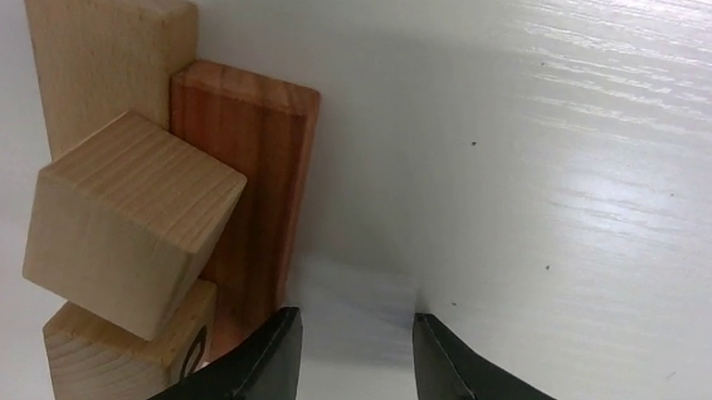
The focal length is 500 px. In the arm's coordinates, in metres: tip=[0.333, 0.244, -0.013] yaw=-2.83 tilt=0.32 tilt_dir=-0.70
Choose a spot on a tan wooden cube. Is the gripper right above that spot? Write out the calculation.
Tan wooden cube: pixel (106, 369)
Spot straight below the gripper: (355, 313)
Error right in the image ≈ -0.051 m
Error up in the image ≈ 0.014 m (measured parallel to the ground, though from here the point appears below the landing spot)
Image right, in the arm's axes = (cos(yaw), sin(yaw)) = (cos(-2.83), sin(-2.83)) = (-0.952, -0.307)
Image up, in the arm's axes = (-sin(yaw), cos(yaw)) = (0.307, -0.952)
Move = error right * image right + error up * image up = -0.051 * (-0.952, -0.307) + 0.014 * (0.307, -0.952) = (0.053, 0.002) m
Goal = tip + move = (0.333, 0.244) + (0.053, 0.002) = (0.386, 0.246) m
Distance to move = sqrt(0.053^2 + 0.002^2) = 0.053 m
Lined up (within 0.02 m)? 0.053 >= 0.02, so no
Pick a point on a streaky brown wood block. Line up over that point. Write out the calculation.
Streaky brown wood block: pixel (250, 120)
Spot straight below the gripper: (355, 313)
Error right in the image ≈ -0.019 m
Error up in the image ≈ 0.065 m
Image right, in the arm's axes = (cos(yaw), sin(yaw)) = (cos(-2.83), sin(-2.83)) = (-0.952, -0.307)
Image up, in the arm's axes = (-sin(yaw), cos(yaw)) = (0.307, -0.952)
Move = error right * image right + error up * image up = -0.019 * (-0.952, -0.307) + 0.065 * (0.307, -0.952) = (0.038, -0.056) m
Goal = tip + move = (0.333, 0.244) + (0.038, -0.056) = (0.371, 0.188) m
Distance to move = sqrt(0.038^2 + (-0.056)^2) = 0.068 m
Lined up before the move (within 0.02 m)? 0.068 >= 0.02, so no
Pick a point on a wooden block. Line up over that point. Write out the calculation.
Wooden block: pixel (111, 40)
Spot straight below the gripper: (355, 313)
Error right in the image ≈ -0.045 m
Error up in the image ≈ 0.081 m
Image right, in the arm's axes = (cos(yaw), sin(yaw)) = (cos(-2.83), sin(-2.83)) = (-0.952, -0.307)
Image up, in the arm's axes = (-sin(yaw), cos(yaw)) = (0.307, -0.952)
Move = error right * image right + error up * image up = -0.045 * (-0.952, -0.307) + 0.081 * (0.307, -0.952) = (0.068, -0.063) m
Goal = tip + move = (0.333, 0.244) + (0.068, -0.063) = (0.401, 0.181) m
Distance to move = sqrt(0.068^2 + (-0.063)^2) = 0.093 m
Lined up before the move (within 0.02 m)? 0.093 >= 0.02, so no
